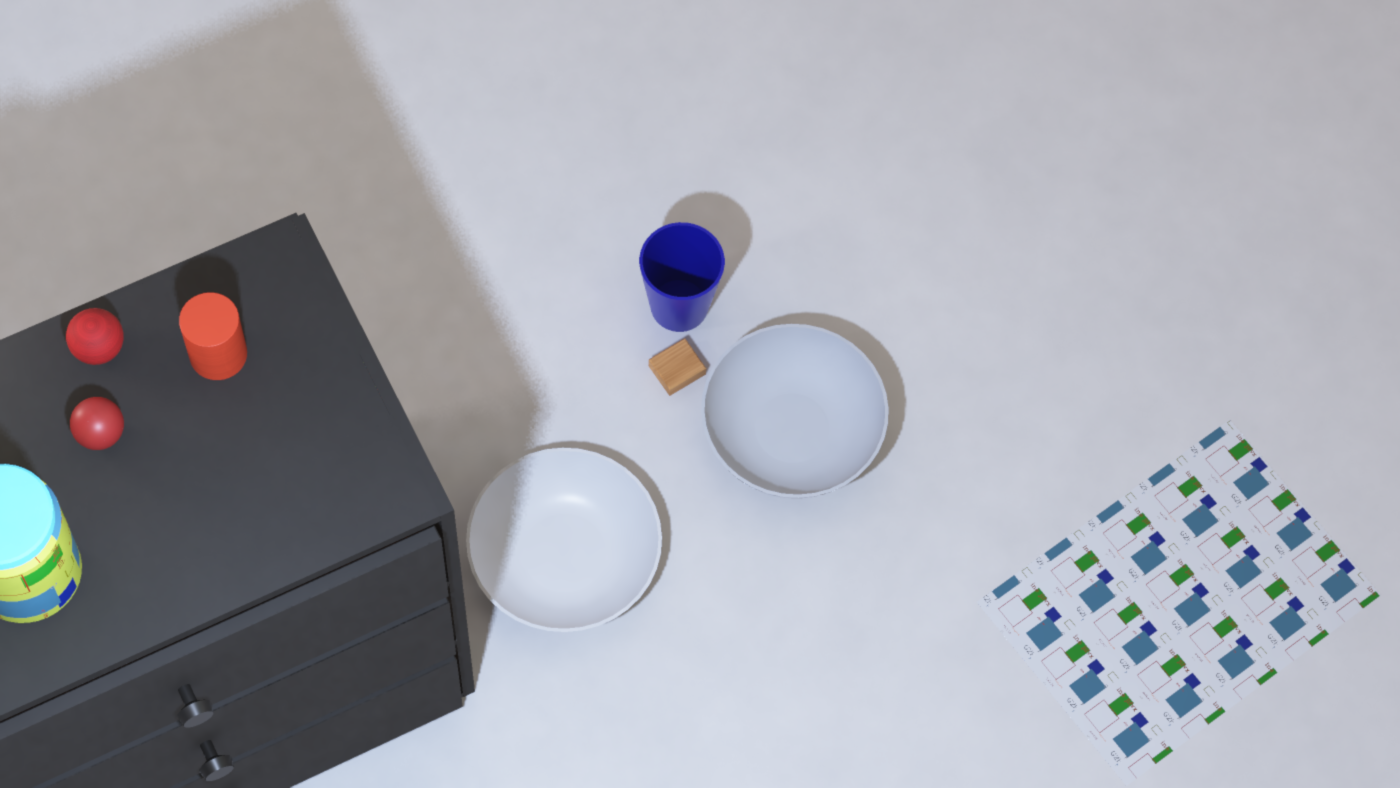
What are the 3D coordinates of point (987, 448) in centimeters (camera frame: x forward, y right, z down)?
(299.5, 26.1, 5.0)

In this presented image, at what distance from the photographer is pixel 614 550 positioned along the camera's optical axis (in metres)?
2.943

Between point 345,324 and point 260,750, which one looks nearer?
point 345,324

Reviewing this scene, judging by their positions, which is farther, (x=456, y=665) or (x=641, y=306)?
(x=641, y=306)

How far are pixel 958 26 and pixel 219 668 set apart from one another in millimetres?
1063

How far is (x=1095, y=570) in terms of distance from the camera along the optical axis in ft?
9.690

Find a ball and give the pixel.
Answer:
(94, 336)

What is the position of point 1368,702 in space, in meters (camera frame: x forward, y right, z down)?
(2.914, 0.591, 0.273)

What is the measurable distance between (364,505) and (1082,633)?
30.00 inches

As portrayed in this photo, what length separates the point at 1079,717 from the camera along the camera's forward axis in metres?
2.901

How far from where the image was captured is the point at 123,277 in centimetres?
303.5

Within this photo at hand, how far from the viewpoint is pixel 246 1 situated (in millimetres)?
3147

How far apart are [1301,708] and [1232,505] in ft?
0.646

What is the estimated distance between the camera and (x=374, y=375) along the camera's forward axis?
2.507 m

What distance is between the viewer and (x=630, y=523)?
294.1cm

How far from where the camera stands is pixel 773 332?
2986 mm

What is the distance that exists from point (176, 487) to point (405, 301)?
59.8 cm

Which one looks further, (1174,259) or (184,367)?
(1174,259)
